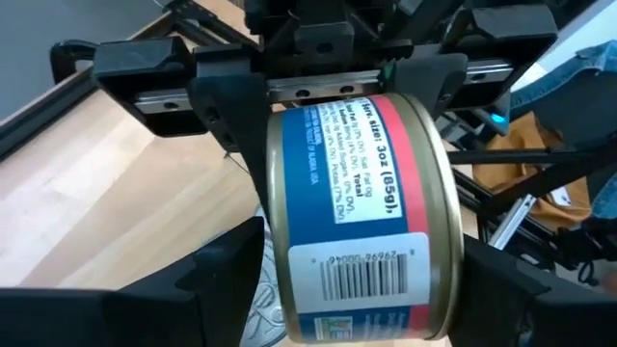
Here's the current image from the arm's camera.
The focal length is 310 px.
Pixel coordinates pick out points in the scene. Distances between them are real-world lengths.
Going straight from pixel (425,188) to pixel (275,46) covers 7.7 cm.
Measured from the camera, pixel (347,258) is 7.5 cm away.
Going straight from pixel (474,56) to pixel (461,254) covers 8.8 cm.
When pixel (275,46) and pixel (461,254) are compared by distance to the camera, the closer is pixel (461,254).
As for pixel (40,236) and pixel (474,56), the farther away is pixel (40,236).
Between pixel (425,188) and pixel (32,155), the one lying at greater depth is pixel (32,155).
